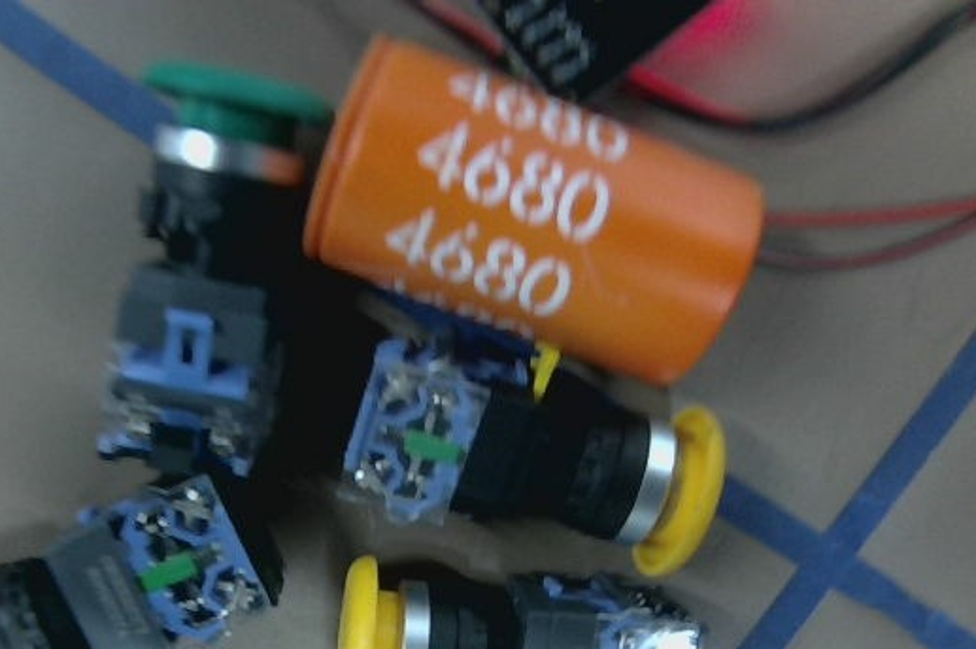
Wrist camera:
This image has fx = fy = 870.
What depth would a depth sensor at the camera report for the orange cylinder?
15.1 cm.
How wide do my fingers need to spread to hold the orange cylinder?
4.1 cm.
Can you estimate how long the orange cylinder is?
7.7 cm.
